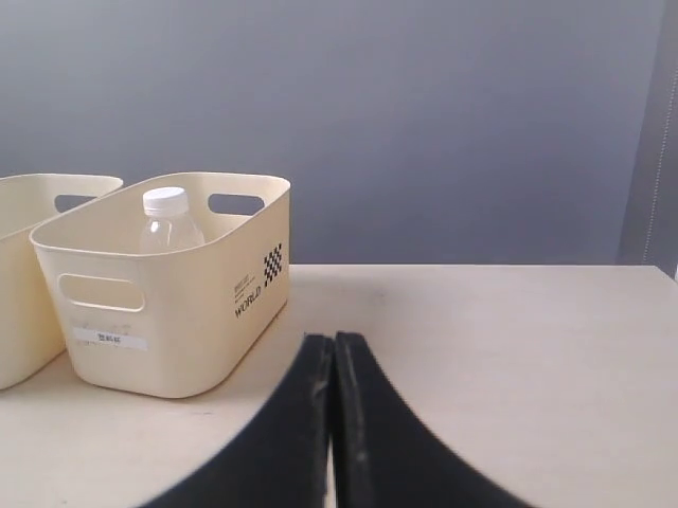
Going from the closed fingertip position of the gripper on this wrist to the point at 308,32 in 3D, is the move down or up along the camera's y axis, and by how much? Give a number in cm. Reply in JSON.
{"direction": "up", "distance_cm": 35.8}

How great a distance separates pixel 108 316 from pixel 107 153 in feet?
2.062

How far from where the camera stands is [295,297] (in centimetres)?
63.0

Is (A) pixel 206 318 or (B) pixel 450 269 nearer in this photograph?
(A) pixel 206 318

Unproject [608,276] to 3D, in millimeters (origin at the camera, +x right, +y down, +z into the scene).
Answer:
(338, 56, 656)

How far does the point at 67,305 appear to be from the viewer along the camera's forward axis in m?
0.445

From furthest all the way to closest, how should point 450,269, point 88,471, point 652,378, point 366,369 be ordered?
point 450,269, point 652,378, point 88,471, point 366,369

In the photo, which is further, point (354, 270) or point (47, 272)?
point (354, 270)

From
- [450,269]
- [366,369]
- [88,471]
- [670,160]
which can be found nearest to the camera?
[366,369]

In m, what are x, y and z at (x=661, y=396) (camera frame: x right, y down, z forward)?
(0.273, 0.139, 0.445)

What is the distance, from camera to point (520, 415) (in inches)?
16.87

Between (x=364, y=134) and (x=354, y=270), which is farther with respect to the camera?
(x=364, y=134)

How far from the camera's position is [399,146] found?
916 mm

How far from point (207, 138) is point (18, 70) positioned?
1.147 ft

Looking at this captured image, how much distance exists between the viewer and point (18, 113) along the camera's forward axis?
38.01 inches

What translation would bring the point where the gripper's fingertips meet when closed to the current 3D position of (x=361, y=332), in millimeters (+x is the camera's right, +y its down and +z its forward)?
(26, 75, 432)

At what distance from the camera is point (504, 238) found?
965 mm

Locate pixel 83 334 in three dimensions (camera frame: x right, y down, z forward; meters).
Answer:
(-0.220, 0.089, 0.455)

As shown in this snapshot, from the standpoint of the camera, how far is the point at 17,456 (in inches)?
15.56

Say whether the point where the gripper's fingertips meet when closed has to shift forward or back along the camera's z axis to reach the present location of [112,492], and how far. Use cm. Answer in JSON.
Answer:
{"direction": "forward", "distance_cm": 24.7}

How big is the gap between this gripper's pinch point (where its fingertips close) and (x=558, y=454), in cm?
34.1

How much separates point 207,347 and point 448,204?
0.608 meters

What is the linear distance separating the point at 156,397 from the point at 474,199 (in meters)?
0.661

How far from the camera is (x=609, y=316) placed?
0.567 metres

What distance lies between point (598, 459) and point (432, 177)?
610 mm

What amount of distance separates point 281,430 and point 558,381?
1.484 ft

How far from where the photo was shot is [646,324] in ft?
1.807
